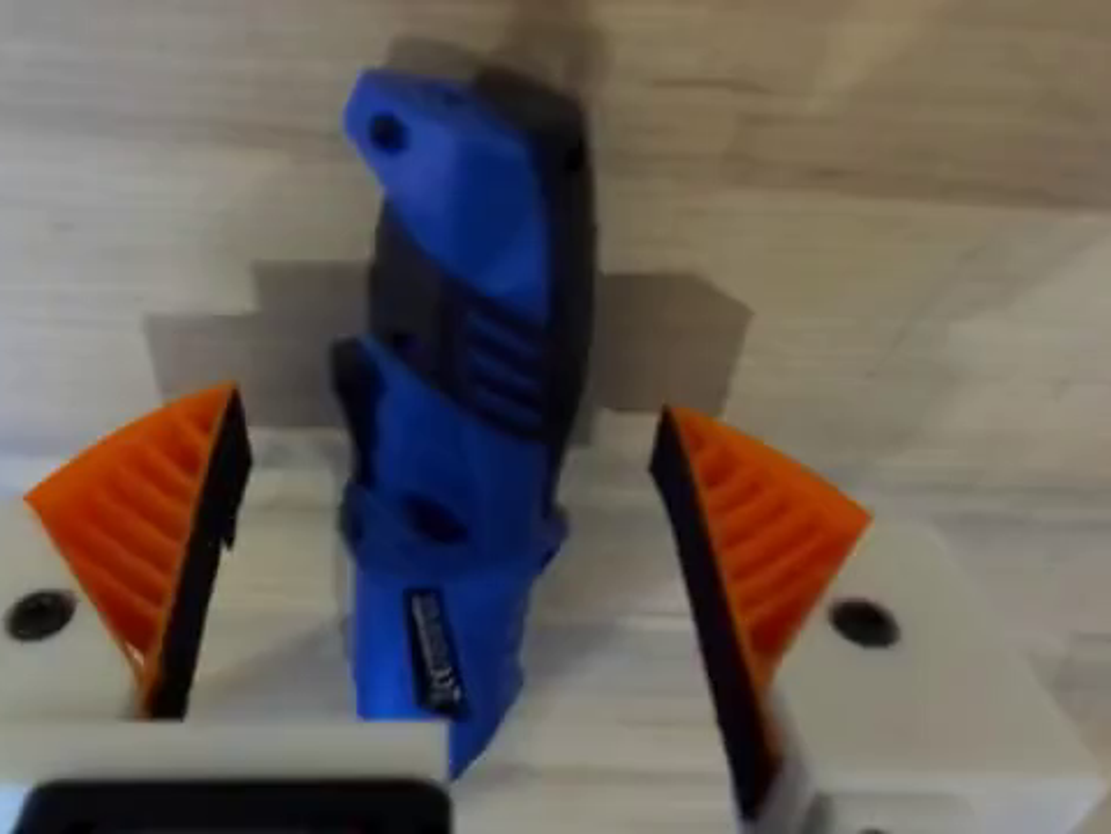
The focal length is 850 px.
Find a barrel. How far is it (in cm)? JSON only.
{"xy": [454, 418], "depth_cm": 17.8}
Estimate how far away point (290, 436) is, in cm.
23.1
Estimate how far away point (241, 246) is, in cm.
19.9
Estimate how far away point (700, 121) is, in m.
0.18
